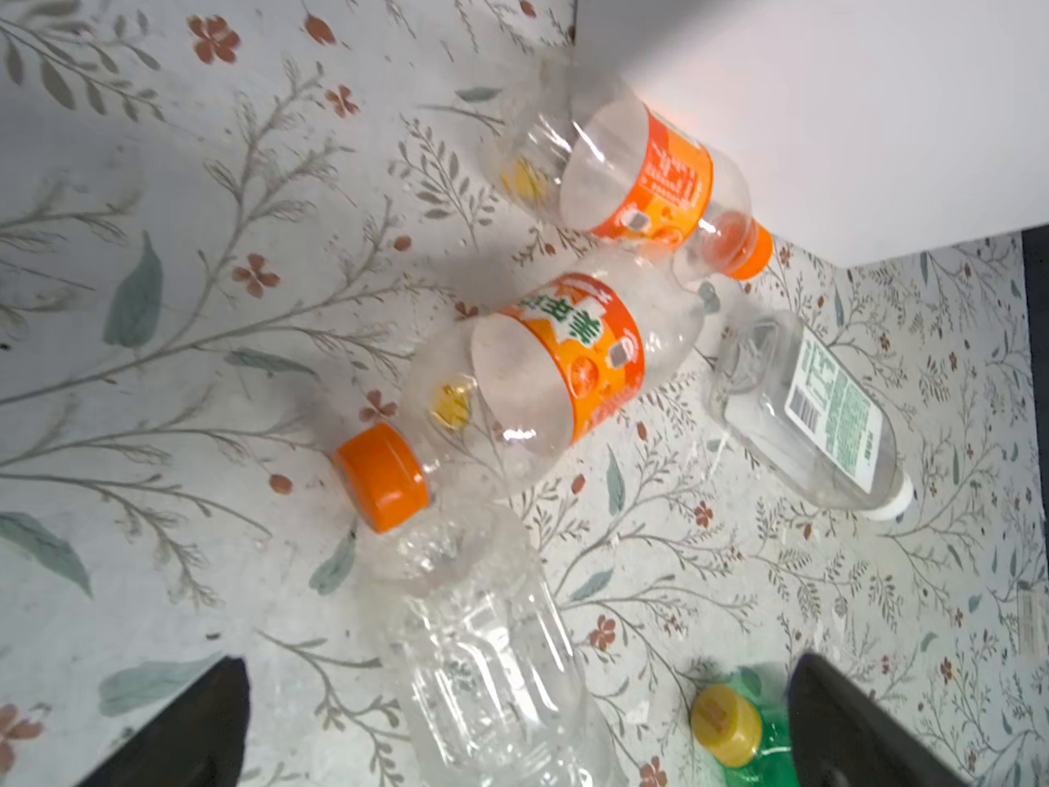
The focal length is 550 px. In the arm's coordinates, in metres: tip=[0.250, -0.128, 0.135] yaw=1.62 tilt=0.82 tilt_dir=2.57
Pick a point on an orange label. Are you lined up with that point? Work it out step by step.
Orange label: pixel (573, 314)
Where the gripper would land if it went straight down: (326, 581)
Error right in the image: about 0.066 m
Error up in the image: about 0.087 m
Image right, in the arm's axes = (cos(yaw), sin(yaw)) = (cos(1.62), sin(1.62)) = (-0.049, 0.999)
Image up, in the arm's axes = (-sin(yaw), cos(yaw)) = (-0.999, -0.049)
Move = error right * image right + error up * image up = 0.066 * (-0.049, 0.999) + 0.087 * (-0.999, -0.049) = (-0.090, 0.062) m
Goal = tip + move = (0.250, -0.128) + (-0.090, 0.062) = (0.160, -0.066) m
Distance to move = sqrt((-0.090)^2 + 0.062^2) = 0.109 m
Lined up (within 0.02 m)? 0.109 >= 0.02, so no
